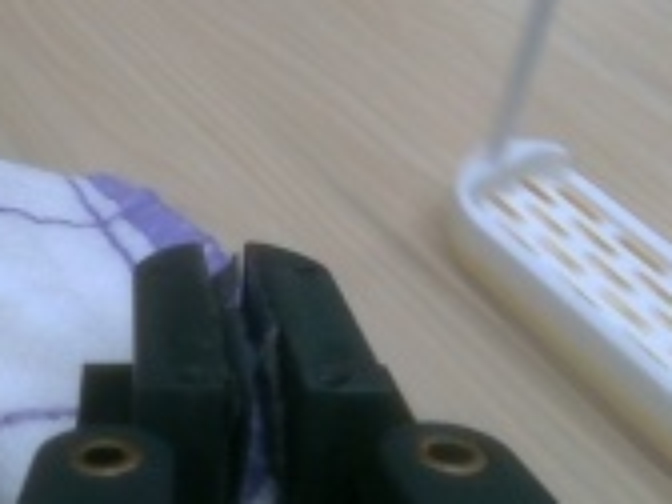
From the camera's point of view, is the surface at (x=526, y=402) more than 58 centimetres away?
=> No
